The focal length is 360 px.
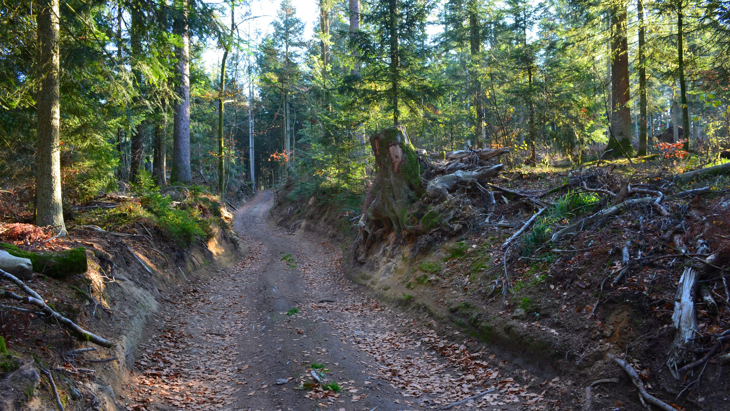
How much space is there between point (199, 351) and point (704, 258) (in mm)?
8426

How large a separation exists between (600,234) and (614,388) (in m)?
3.06

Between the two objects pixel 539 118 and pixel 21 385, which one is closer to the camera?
pixel 21 385

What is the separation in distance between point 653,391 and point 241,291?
34.0ft

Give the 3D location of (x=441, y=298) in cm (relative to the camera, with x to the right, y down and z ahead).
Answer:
(179, 215, 841)

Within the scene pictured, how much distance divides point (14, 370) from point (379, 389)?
14.8 feet

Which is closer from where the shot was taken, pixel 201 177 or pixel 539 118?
pixel 539 118

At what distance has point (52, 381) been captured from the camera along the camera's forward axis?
12.8 feet

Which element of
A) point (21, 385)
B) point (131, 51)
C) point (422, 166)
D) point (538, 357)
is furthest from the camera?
point (422, 166)

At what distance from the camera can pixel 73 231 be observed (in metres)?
8.29

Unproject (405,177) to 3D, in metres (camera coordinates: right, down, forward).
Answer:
(1.42, -0.98, 12.54)

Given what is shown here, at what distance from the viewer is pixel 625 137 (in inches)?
583

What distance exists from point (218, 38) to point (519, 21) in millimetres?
15989

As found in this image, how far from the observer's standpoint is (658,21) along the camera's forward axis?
13664 millimetres

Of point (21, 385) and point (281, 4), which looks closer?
point (21, 385)

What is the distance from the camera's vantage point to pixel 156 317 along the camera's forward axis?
7.96 m

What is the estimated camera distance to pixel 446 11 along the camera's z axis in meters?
22.2

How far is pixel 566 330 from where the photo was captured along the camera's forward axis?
546 cm

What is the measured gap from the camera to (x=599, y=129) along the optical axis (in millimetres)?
23266

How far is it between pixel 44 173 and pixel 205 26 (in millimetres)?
4744

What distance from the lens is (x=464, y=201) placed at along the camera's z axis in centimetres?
1069

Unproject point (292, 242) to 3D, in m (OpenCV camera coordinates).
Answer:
(-4.54, 2.29, 22.56)

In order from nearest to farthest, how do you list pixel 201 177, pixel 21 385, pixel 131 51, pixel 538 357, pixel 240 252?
pixel 21 385
pixel 538 357
pixel 131 51
pixel 240 252
pixel 201 177
